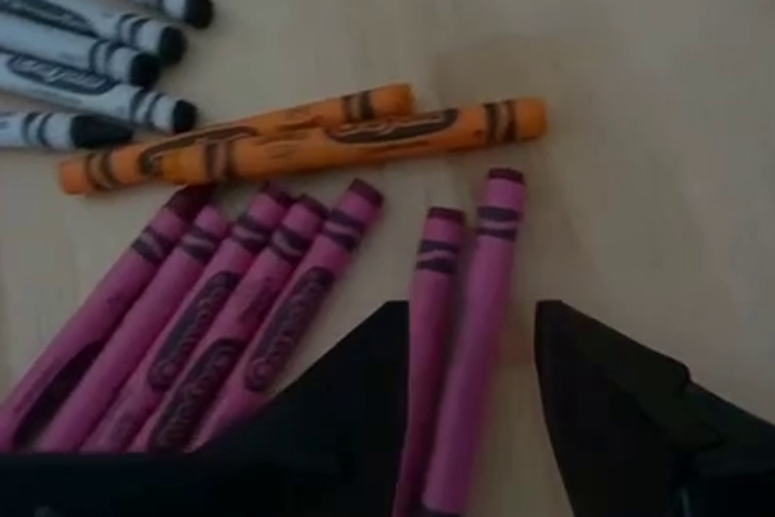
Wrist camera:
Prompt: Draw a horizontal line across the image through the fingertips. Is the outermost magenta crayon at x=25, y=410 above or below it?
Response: below

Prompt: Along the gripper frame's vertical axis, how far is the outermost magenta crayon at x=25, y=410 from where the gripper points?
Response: 27 mm down

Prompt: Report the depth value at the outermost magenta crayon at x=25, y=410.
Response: about 130 mm

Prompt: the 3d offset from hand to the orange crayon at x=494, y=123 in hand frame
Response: 4 mm to the right / 30 mm up / 37 mm forward

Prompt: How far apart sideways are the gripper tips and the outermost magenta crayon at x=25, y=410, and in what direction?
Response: 97 mm to the left

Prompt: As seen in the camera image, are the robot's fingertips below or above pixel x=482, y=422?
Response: above

